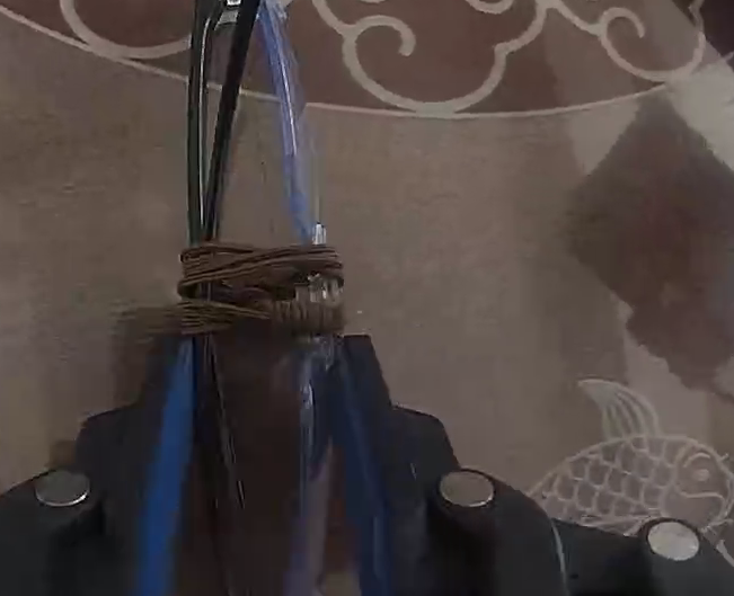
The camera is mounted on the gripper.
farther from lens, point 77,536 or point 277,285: point 277,285
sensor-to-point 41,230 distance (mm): 127
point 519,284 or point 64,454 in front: point 64,454
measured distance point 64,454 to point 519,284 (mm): 98
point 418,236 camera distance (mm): 142
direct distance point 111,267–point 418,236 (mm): 62
